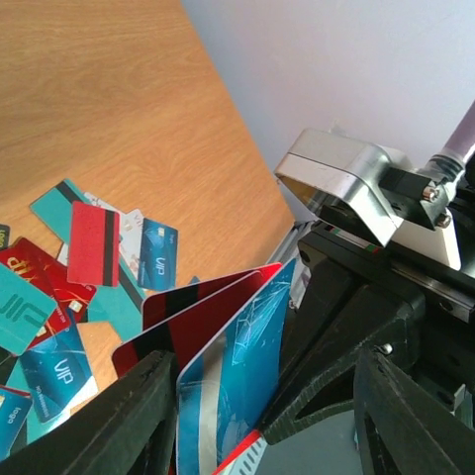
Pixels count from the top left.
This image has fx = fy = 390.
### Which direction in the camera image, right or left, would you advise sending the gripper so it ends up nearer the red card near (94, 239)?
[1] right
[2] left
[2] left

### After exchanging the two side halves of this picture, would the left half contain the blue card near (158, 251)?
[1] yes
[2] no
[2] no

